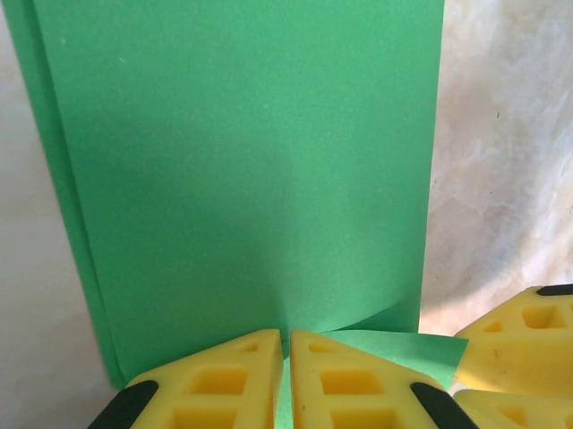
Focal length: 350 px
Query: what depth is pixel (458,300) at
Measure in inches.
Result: approx. 5.8 inches
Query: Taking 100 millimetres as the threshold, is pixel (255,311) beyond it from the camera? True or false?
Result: false
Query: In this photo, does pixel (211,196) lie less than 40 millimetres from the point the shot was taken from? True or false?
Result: false
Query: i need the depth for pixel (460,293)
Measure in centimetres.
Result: approx. 14.6 centimetres
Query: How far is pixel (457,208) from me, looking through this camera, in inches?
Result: approx. 5.0 inches
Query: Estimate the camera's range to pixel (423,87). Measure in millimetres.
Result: approx. 100 millimetres
